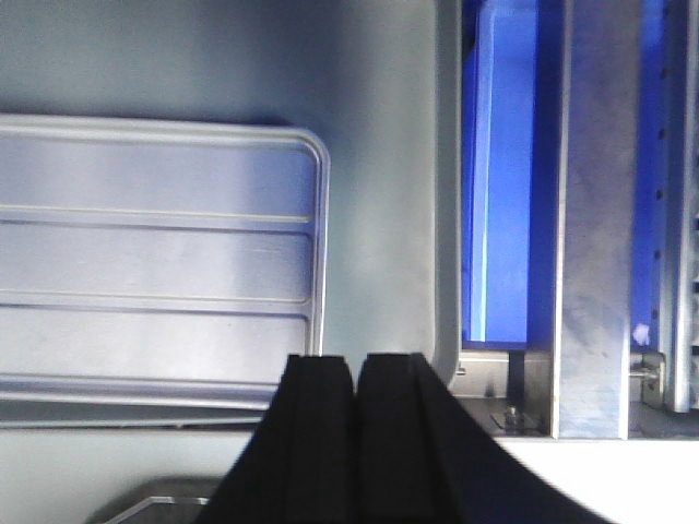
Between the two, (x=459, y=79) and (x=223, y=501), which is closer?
(x=223, y=501)

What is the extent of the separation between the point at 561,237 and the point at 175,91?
0.202 metres

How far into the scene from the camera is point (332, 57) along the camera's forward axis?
27.7 centimetres

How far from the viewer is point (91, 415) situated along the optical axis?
0.265 meters

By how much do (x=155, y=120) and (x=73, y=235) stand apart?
0.232 ft

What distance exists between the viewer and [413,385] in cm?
9.8

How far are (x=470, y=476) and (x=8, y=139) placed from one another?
285 millimetres

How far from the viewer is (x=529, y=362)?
262 mm

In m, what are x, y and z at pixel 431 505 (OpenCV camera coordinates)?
(0.011, 0.034, 0.071)

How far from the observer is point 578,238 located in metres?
0.249

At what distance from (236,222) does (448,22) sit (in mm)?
148

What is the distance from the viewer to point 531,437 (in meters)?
0.252

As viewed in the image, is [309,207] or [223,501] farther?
[309,207]

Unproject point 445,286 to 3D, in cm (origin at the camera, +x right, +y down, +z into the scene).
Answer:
(4.9, 2.1, 27.4)

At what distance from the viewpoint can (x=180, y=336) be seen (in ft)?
0.890

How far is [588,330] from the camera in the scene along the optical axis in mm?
249

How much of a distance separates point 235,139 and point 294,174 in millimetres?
34

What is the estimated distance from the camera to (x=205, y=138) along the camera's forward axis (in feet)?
0.891

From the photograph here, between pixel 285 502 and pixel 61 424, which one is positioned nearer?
pixel 285 502

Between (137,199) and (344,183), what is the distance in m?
0.105

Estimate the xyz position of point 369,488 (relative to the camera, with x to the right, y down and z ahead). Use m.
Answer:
(0.003, 0.033, 0.073)
